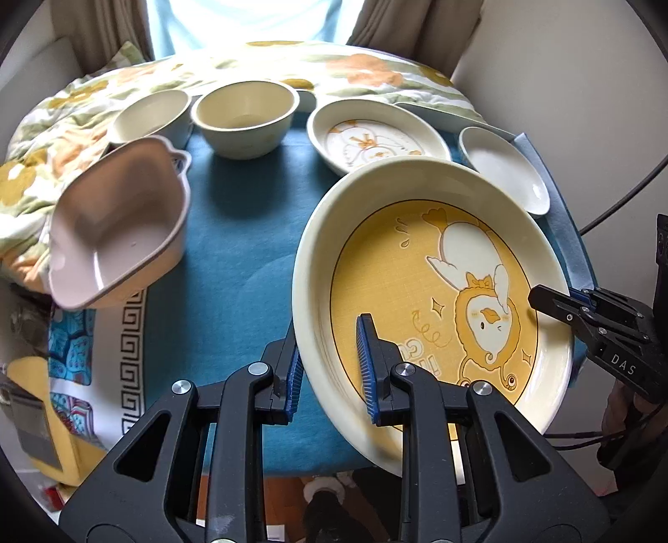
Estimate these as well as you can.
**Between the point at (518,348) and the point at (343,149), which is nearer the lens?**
The point at (518,348)

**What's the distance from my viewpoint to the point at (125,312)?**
About 16.8 cm

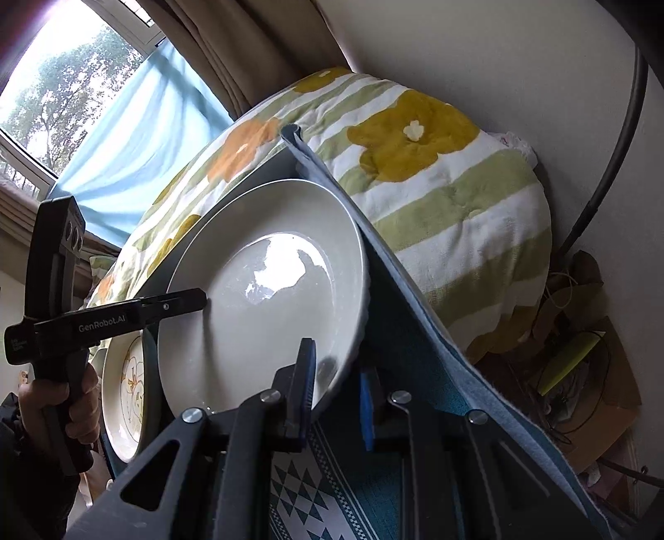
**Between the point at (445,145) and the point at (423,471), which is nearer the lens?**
The point at (423,471)

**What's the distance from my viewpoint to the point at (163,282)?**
About 22.1 cm

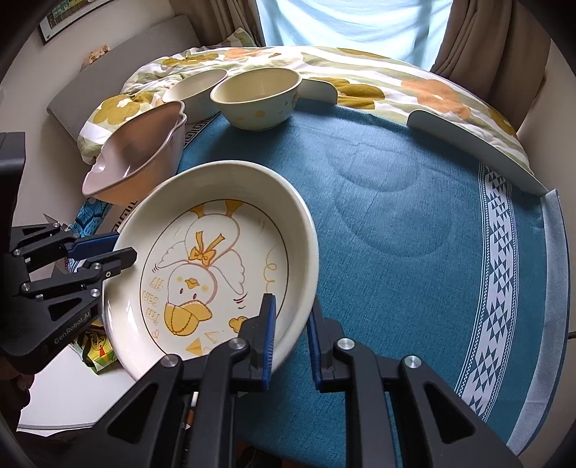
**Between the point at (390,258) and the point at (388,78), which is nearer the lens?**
The point at (390,258)

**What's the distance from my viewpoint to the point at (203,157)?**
About 24.7 cm

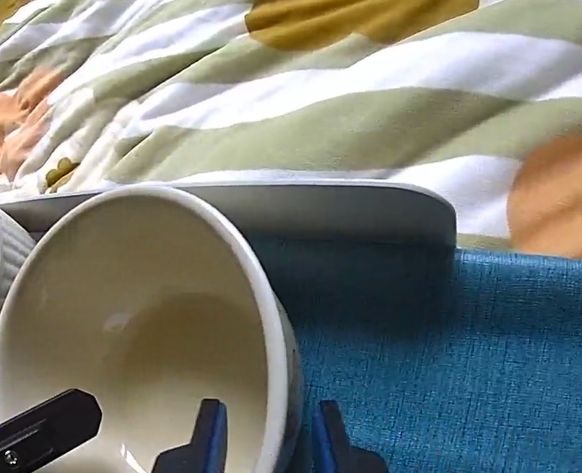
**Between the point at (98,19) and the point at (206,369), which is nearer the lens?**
The point at (206,369)

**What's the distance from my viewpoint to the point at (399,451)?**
About 12.7 cm

